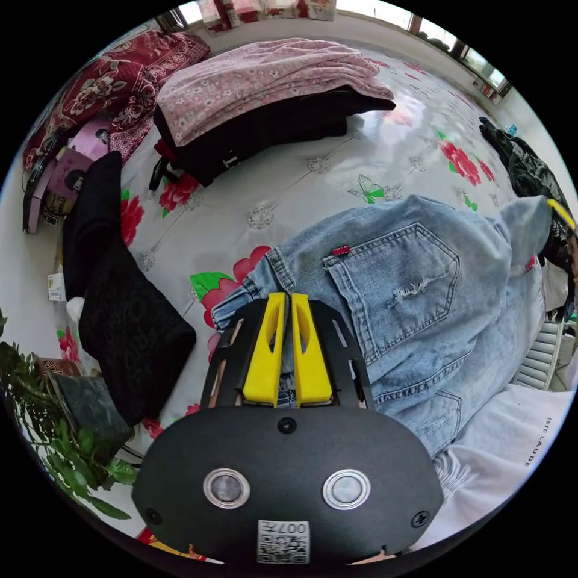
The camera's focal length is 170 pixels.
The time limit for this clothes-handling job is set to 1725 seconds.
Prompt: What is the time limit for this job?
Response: 1725 seconds

Prompt: Distance to the spot at pixel (297, 224) exceeds distance to the spot at pixel (238, 380) by how much? (in metres)
Response: About 0.140 metres

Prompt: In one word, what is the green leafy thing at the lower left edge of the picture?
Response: Plant

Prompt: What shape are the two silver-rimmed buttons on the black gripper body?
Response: Round

Prompt: What is the distance between the camera and the floral bed seen at (313, 180)? (in metres)
Response: About 0.206 metres

Prompt: Quick one: the spot at pixel (174, 162) nearer the lens than the spot at pixel (144, 299)? (Y/N)
Response: N

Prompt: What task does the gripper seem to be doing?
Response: Handling or folding clothes

